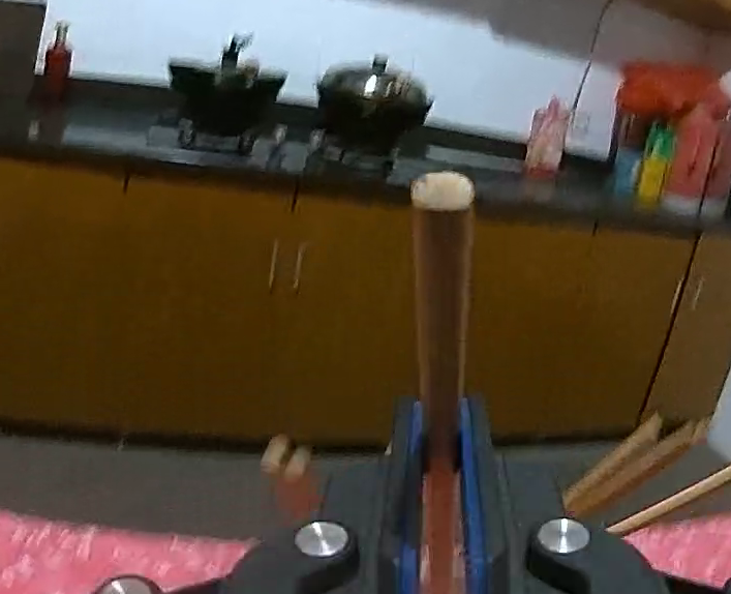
Identify whichever of the point at (717, 309) and the point at (528, 559) lies farther from the camera. Use a full sentence. Given the point at (717, 309) and the point at (528, 559), the farther one from the lens is the point at (717, 309).
How far does the camera sit from the point at (30, 443)? Use a full sentence. Along the camera's viewing axis, the point at (30, 443) is 4.8 feet out.
What's the difference between how far the point at (409, 343) is and how far the point at (16, 238) is from the camera? Use a full sentence. From the viewpoint, the point at (409, 343) is farther than the point at (16, 238) by approximately 1.1 feet.
Measure the straight-line distance from the point at (30, 443) to the point at (409, 343). Use a full sentence. The point at (409, 343) lies at a distance from the point at (30, 443) of about 3.4 feet.
